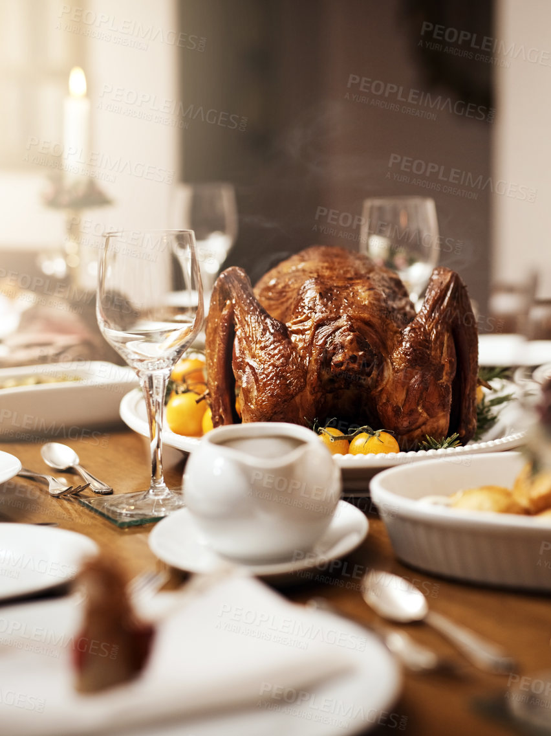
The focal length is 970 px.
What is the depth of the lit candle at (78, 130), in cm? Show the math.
Edges: (76, 66), (76, 180)
Physical span across the view ~ 21.6 cm
Span in pixels = 180 - 66 = 114 px
Depth = focal length * physical span / span in pixels = 970 * 21.6 / 114 = 183.8 cm
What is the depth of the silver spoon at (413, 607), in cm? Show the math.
Edges: (361, 583), (516, 666)
Physical span across the view ~ 12.8 cm
Span in pixels = sqrt((516 - 361)**2 + (666 - 583)**2) = 176 px
Depth = focal length * physical span / span in pixels = 970 * 12.8 / 176 = 70.5 cm
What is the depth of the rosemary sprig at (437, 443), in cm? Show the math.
Edges: (418, 443), (460, 439)
Physical span across the view ~ 5.2 cm
Span in pixels = sqrt((460 - 418)**2 + (443 - 439)**2) = 42 px
Depth = focal length * physical span / span in pixels = 970 * 5.2 / 42 = 120.1 cm
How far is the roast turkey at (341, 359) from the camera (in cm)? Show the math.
Edges: (206, 345), (477, 345)
Physical span across the view ~ 33.4 cm
Span in pixels = 477 - 206 = 271 px
Depth = focal length * physical span / span in pixels = 970 * 33.4 / 271 = 119.5 cm
